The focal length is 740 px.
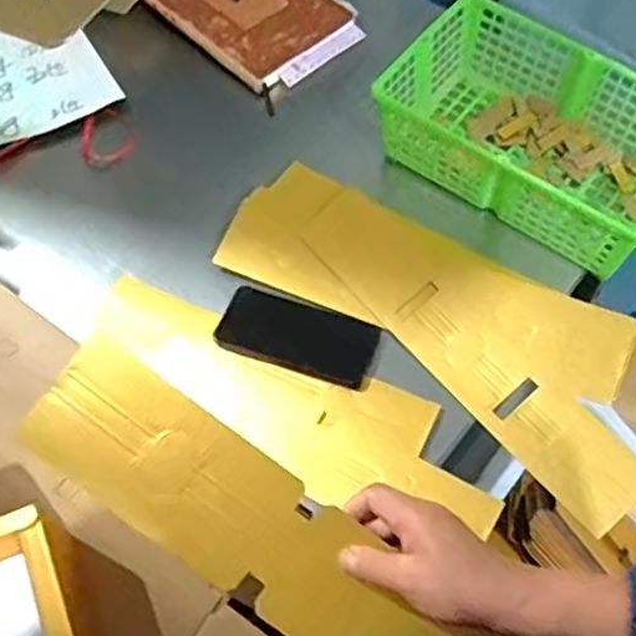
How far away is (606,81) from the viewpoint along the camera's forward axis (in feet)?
2.743

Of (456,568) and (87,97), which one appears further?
(87,97)

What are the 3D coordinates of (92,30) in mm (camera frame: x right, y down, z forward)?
(-275, -354, 980)

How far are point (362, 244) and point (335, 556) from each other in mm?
381

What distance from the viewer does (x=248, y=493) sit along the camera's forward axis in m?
0.488

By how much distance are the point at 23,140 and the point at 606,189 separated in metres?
0.680

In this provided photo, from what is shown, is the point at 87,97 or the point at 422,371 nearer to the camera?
the point at 422,371

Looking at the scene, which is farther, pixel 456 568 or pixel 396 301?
pixel 396 301

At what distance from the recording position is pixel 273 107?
3.098ft

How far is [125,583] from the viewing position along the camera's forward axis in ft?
1.835

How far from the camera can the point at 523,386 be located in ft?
2.394

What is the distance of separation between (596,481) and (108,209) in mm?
604

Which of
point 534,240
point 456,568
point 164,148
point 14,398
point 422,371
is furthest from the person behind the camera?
point 164,148

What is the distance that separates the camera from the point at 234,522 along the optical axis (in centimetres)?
48.3

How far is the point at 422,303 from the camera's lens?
2.499 feet

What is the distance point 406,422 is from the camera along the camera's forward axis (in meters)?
0.711

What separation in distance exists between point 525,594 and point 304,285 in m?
0.449

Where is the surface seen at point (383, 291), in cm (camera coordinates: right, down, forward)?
(7.0, -2.5, 76.7)

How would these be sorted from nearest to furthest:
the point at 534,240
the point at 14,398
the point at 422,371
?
the point at 14,398 → the point at 422,371 → the point at 534,240

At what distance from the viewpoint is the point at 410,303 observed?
0.761 metres

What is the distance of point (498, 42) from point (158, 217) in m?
0.450

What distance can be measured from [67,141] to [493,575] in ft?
2.355

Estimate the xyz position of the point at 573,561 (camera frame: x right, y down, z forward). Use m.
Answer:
(0.373, 0.357, 1.037)
